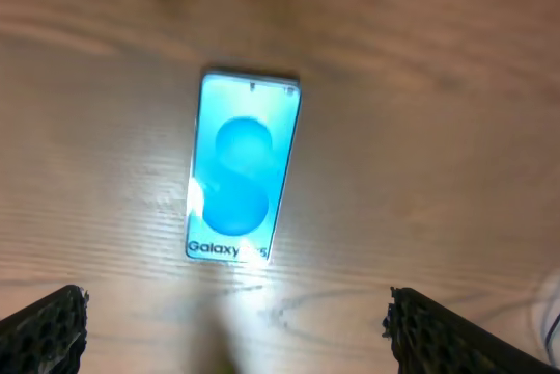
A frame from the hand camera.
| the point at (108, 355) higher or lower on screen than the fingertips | lower |
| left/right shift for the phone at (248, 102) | right 9 millimeters |
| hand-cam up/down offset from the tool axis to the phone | up 24 millimeters |
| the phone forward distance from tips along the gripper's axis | 156 millimeters |
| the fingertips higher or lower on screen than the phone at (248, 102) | lower |
